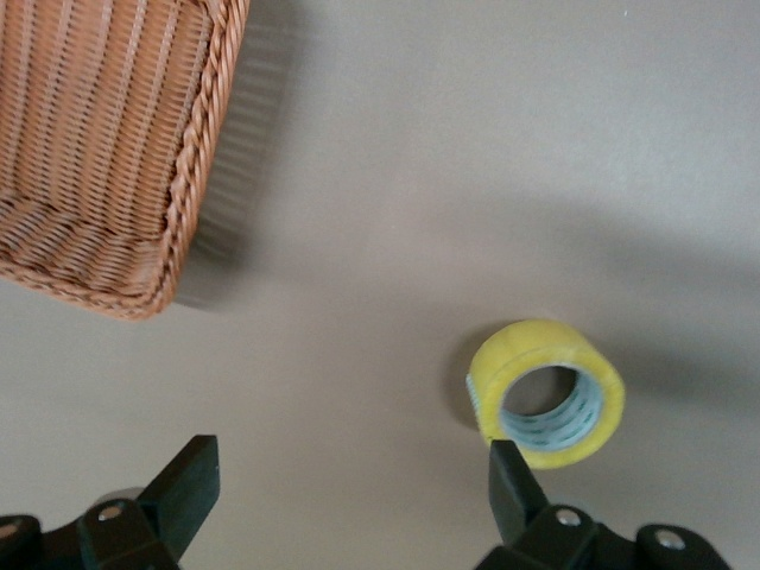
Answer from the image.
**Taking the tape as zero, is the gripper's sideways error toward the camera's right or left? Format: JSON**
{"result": "left"}

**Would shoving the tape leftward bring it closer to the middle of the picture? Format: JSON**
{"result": "yes"}

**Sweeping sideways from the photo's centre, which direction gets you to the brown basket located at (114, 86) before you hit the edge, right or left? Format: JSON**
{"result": "left"}

